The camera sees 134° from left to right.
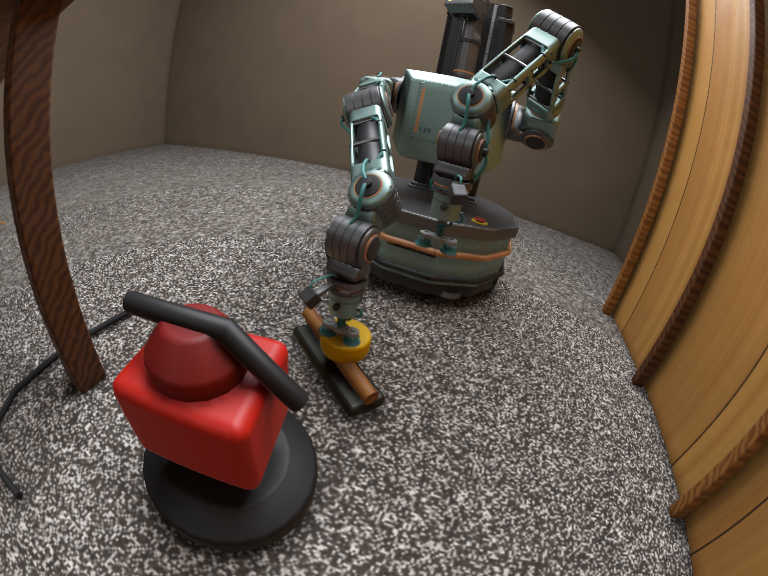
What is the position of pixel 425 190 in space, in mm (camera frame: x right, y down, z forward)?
(144, -338, 1100)

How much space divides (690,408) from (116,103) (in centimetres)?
453.9

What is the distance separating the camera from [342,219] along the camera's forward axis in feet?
1.579

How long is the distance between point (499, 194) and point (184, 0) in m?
4.073

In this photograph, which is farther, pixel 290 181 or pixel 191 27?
pixel 191 27

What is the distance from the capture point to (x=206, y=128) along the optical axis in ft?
9.328

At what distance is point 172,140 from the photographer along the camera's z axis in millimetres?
3063

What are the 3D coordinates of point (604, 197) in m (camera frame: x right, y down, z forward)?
(1.602, -0.658, 1.959)

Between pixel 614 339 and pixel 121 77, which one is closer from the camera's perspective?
pixel 614 339

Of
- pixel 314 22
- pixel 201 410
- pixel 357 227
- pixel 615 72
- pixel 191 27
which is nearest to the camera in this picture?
pixel 201 410

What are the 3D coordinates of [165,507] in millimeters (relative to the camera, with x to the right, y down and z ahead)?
(-271, 273, 280)

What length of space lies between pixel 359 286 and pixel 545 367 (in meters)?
0.562

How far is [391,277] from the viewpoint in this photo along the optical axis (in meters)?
0.933

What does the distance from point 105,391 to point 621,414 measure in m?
1.141

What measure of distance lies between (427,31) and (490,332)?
2.239 m

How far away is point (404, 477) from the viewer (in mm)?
460

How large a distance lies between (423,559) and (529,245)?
165.1cm

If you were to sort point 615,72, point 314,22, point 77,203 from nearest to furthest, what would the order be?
point 77,203 → point 615,72 → point 314,22

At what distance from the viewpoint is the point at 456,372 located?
0.703 m

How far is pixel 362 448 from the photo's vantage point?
49.7 centimetres

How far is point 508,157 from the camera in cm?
211.0

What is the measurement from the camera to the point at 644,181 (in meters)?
1.732

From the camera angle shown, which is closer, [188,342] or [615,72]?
[188,342]
